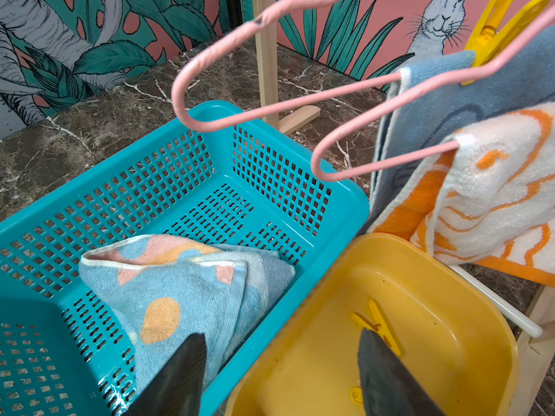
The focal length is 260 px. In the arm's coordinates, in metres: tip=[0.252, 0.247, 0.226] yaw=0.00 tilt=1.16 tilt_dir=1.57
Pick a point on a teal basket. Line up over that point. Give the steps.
Teal basket: at (22, 349)
Where the gripper would land: (279, 397)
Offset right in the image ≈ -0.245 m
Offset up in the image ≈ 0.030 m
Image right, in the arm's axes = (cos(yaw), sin(yaw)) = (cos(0.00), sin(0.00)) = (1.000, 0.000)
Image up, in the arm's axes = (-sin(yaw), cos(yaw)) = (0.000, 1.000)
Move = offset right × image right + offset up × image up = -0.245 × (1.000, 0.000) + 0.030 × (0.000, 1.000) = (-0.245, 0.030) m
Goal = tip + move = (0.252, 0.247) + (-0.245, 0.030) = (0.007, 0.277) m
Length of the move = √((-0.245)² + 0.030²) = 0.247 m
Lined up before moving (within 0.02 m)? 0.247 ≥ 0.02, so no
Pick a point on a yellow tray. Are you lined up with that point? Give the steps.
Yellow tray: at (453, 335)
Where the gripper would land: (279, 397)
Offset right in the image ≈ 0.187 m
Offset up in the image ≈ 0.051 m
Image right, in the arm's axes = (cos(yaw), sin(yaw)) = (cos(0.00), sin(0.00)) = (1.000, 0.000)
Image up, in the arm's axes = (-sin(yaw), cos(yaw)) = (0.000, 1.000)
Move = offset right × image right + offset up × image up = 0.187 × (1.000, 0.000) + 0.051 × (0.000, 1.000) = (0.187, 0.051) m
Goal = tip + move = (0.252, 0.247) + (0.187, 0.051) = (0.439, 0.298) m
Length of the move = √(0.187² + 0.051²) = 0.194 m
Lined up (within 0.02 m)? 0.194 ≥ 0.02, so no
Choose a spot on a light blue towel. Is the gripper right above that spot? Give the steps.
Light blue towel: at (543, 74)
Where the gripper would land: (279, 397)
Offset right in the image ≈ 0.193 m
Offset up in the image ≈ 0.165 m
Image right, in the arm's axes = (cos(yaw), sin(yaw)) = (cos(0.00), sin(0.00)) = (1.000, 0.000)
Image up, in the arm's axes = (-sin(yaw), cos(yaw)) = (0.000, 1.000)
Move = offset right × image right + offset up × image up = 0.193 × (1.000, 0.000) + 0.165 × (0.000, 1.000) = (0.193, 0.165) m
Goal = tip + move = (0.252, 0.247) + (0.193, 0.165) = (0.445, 0.412) m
Length of the move = √(0.193² + 0.165²) = 0.254 m
Lined up (within 0.02 m)? 0.254 ≥ 0.02, so no
